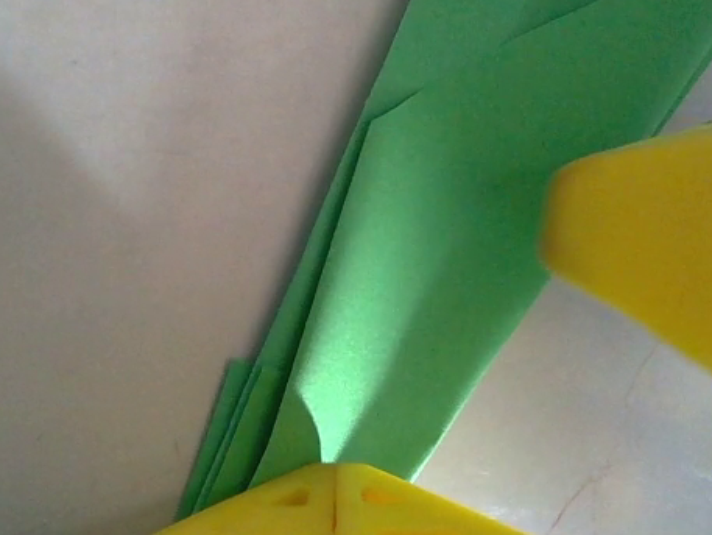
Q1. Depth reading at the spot at pixel 109,19?
A1. approx. 2.6 inches

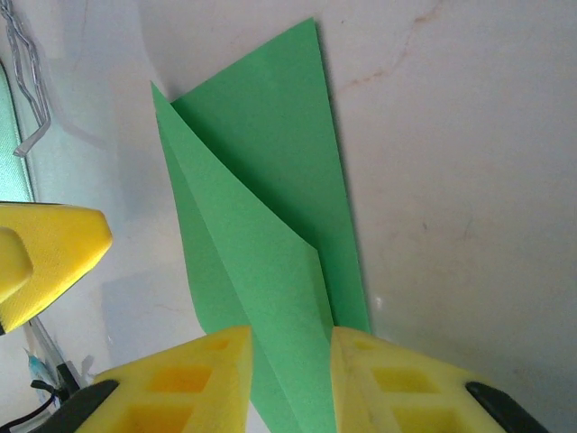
Q2. Depth reading at the spot at pixel 233,145?
A2. approx. 4.8 inches

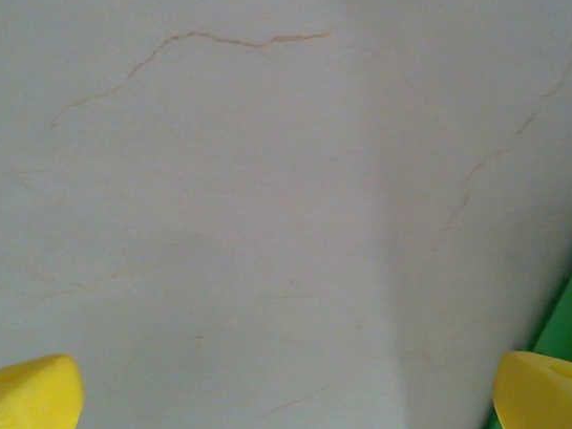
Q3. Depth reading at the spot at pixel 229,343?
A3. approx. 6.8 inches

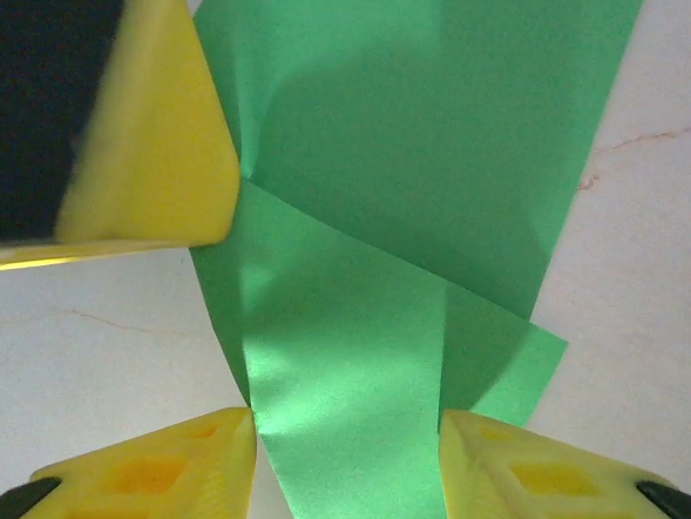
Q4. Depth reading at the spot at pixel 306,361?
A4. approx. 4.3 inches

